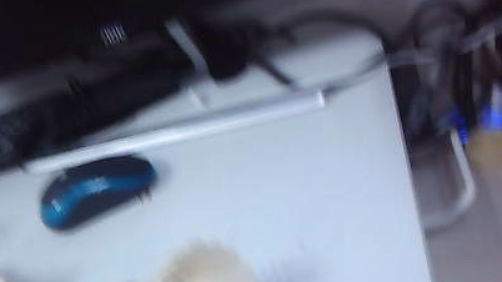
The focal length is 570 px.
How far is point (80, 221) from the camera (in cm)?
43.8
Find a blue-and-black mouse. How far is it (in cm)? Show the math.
Location: (90, 189)
Edge pixels: (41, 212), (147, 162)
Span in pixels = √((147 - 41)² + (212 - 162)²) = 117 px
Physical span ≈ 9.1 cm
Distance = focal length × physical span / span in pixels = 570 × 9.1 / 117 = 44.3 cm
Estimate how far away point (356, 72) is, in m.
0.470
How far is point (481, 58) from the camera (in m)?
0.461
